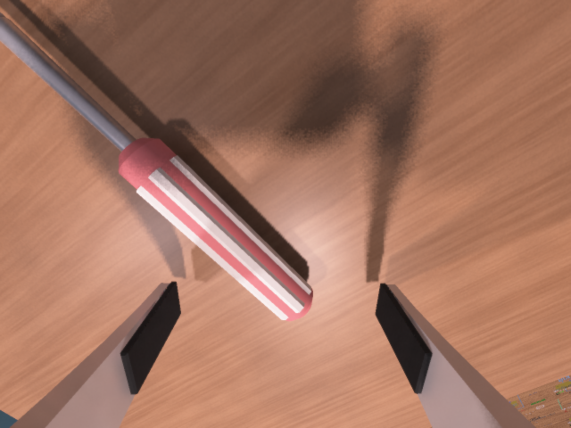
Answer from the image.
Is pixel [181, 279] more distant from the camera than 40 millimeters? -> yes
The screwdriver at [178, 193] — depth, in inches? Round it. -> roughly 3 inches
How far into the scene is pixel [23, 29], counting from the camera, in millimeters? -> roughly 69 millimeters
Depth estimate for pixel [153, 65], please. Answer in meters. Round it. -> roughly 0.07 meters
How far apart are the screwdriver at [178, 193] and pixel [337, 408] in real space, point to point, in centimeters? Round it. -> roughly 14 centimeters
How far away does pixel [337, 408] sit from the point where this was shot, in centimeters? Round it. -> roughly 13 centimeters
